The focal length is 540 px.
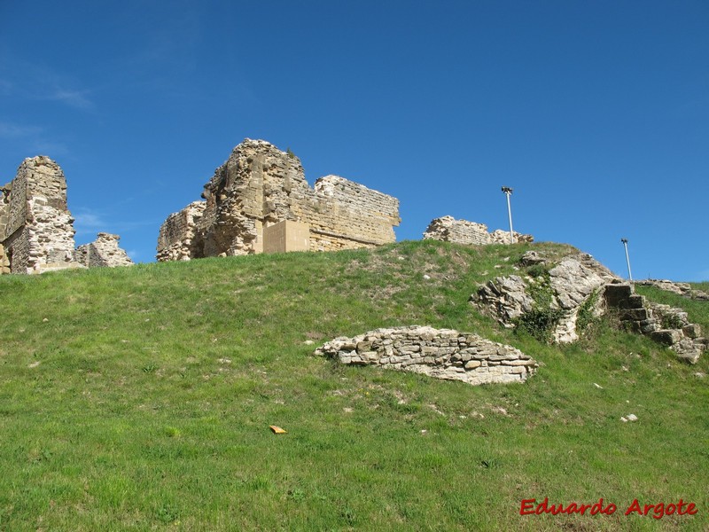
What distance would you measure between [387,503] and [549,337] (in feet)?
31.6

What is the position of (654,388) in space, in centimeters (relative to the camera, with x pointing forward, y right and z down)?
(1291, 715, 292)

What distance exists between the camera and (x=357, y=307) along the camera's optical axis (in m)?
15.2

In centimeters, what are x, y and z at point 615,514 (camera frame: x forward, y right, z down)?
(612, 294, 280)

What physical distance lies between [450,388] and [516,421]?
153cm

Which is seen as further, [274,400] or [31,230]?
[31,230]

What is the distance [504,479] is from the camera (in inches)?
265

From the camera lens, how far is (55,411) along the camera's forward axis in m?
8.68

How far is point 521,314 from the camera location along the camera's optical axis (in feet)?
48.1

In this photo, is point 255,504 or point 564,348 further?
point 564,348

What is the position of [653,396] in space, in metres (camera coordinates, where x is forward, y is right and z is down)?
(12.35, 6.81, 2.98)

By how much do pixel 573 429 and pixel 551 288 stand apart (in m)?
6.51

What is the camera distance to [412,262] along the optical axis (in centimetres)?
1864

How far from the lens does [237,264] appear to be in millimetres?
18656

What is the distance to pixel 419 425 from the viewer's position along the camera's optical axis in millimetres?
8867

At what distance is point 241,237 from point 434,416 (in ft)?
51.8

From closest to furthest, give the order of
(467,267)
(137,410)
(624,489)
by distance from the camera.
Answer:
(624,489) < (137,410) < (467,267)

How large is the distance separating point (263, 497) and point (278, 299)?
9.98 m

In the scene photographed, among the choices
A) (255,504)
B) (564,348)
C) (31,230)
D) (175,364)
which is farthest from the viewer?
(31,230)

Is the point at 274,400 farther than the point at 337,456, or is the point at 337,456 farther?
the point at 274,400

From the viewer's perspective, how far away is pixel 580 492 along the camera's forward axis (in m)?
6.55

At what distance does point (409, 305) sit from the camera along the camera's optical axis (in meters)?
15.6

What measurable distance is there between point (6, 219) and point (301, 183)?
46.8ft
